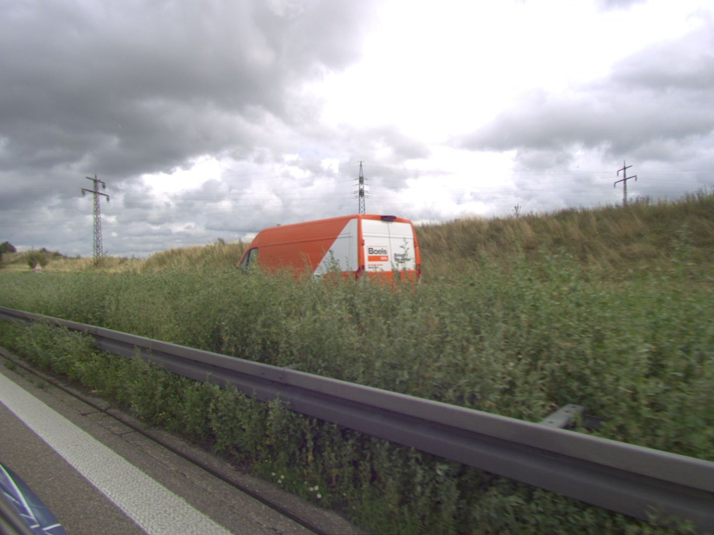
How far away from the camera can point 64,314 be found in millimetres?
7311

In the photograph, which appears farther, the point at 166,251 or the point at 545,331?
the point at 166,251

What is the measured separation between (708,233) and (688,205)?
7.77 feet

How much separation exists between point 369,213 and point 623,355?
6.41 meters

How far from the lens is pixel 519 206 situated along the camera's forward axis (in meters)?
28.8

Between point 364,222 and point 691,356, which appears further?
point 364,222

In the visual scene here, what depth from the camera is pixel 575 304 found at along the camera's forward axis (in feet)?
9.52

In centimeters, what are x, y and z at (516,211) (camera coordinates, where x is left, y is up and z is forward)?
(-1036, 357, 2855)

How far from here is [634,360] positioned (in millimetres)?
2147

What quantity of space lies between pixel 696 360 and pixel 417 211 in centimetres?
583

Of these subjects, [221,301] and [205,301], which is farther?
[205,301]

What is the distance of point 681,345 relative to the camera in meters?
2.17

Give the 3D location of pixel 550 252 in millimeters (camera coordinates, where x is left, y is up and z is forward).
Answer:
(-1413, 107, 3208)

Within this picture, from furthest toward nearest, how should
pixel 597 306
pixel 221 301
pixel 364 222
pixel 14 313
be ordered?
pixel 14 313 → pixel 364 222 → pixel 221 301 → pixel 597 306

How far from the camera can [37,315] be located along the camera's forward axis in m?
7.41

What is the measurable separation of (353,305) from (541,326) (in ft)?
4.22

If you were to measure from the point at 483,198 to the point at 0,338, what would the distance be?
34.1 feet

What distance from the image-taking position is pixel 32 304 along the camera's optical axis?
8689 mm

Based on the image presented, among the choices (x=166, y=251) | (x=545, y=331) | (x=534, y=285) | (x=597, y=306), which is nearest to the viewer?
(x=545, y=331)

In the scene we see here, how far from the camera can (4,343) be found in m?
9.52

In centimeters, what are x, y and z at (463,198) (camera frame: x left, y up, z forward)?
(-169, 105, 699)

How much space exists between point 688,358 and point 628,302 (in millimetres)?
641

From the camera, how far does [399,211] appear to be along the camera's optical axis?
788 centimetres
